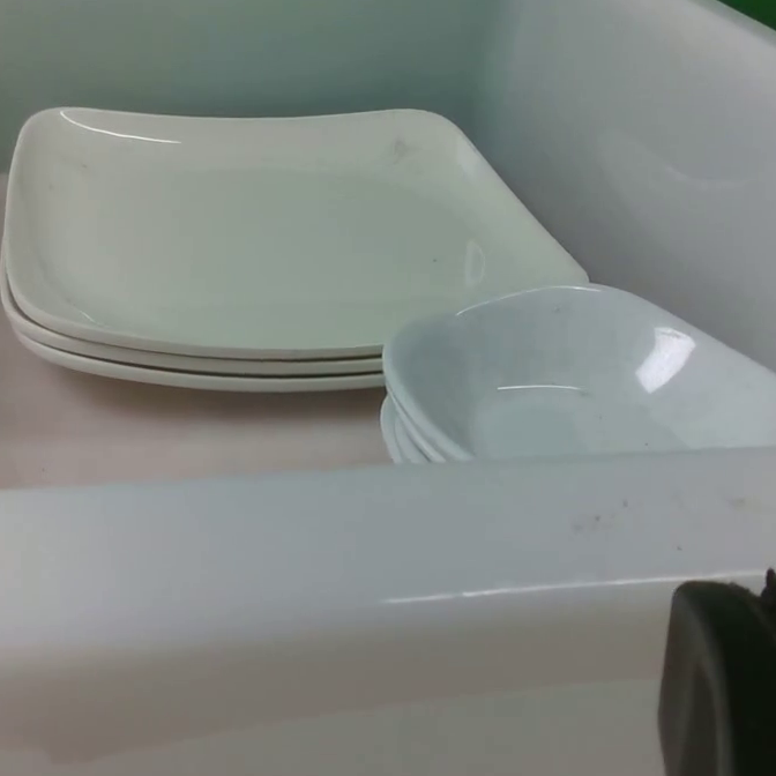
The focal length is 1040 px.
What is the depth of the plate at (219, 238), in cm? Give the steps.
True size ≈ 23.6 cm
Opposite edges: (5, 233), (550, 235)
Size in pixels = √((550 − 5)² + (235 − 233)²) = 545 px
Depth = focal length × true size ÷ size in pixels = 1040 × 23.6 ÷ 545 = 45.0 cm
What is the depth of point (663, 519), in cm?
14.7
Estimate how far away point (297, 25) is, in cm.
55.5
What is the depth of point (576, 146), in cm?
51.2
